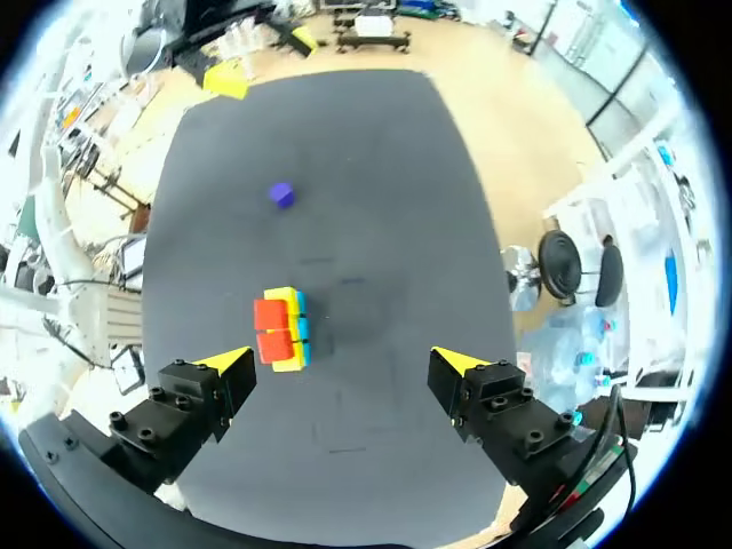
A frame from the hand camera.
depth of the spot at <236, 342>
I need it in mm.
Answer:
I'd estimate 334 mm.
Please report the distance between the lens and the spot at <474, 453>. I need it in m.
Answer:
The depth is 0.282 m.
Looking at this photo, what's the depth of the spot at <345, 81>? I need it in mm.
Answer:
It's 455 mm away.
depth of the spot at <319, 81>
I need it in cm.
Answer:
45.6 cm from the camera.
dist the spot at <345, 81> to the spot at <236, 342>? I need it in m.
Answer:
0.598 m or so.
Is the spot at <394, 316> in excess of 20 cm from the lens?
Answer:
Yes.
